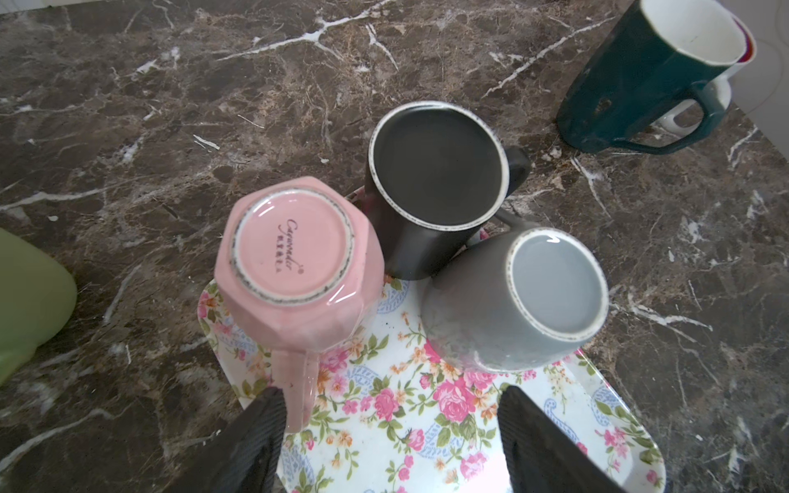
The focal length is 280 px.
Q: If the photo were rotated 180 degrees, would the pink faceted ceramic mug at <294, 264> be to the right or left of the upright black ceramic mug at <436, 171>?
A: right
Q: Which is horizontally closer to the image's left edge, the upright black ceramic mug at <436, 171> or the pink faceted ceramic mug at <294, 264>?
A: the pink faceted ceramic mug
